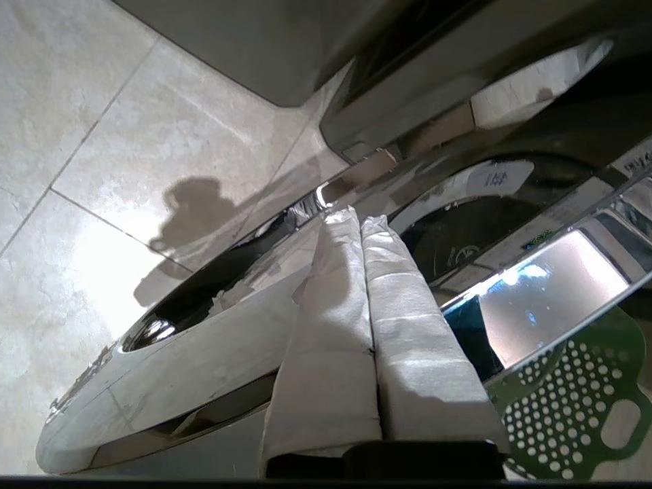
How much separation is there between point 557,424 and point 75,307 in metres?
1.038

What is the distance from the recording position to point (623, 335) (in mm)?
948

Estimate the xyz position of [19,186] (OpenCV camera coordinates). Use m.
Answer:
(-0.574, -0.108, 0.807)

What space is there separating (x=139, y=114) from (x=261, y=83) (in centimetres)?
25.3

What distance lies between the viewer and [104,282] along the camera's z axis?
0.848m

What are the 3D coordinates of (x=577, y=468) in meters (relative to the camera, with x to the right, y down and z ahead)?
(0.505, 0.452, 0.882)

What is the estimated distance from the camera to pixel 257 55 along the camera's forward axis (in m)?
0.766

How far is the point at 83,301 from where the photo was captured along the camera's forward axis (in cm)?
83.6

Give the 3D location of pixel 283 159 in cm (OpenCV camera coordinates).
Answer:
(-9.5, -18.3, 96.1)

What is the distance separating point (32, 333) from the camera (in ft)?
2.652

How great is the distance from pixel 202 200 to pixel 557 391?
900 millimetres

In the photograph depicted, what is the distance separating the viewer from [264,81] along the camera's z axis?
853 millimetres

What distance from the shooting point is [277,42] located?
690 millimetres

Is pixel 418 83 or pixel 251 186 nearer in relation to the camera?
pixel 418 83

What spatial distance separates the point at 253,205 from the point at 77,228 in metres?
0.343

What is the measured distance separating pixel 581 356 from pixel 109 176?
1.094m

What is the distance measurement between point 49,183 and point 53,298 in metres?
0.218

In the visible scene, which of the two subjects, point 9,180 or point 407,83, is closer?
point 407,83

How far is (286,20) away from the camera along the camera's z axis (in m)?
0.619

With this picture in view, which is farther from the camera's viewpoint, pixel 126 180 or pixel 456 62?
pixel 126 180

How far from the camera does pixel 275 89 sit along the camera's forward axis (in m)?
0.862
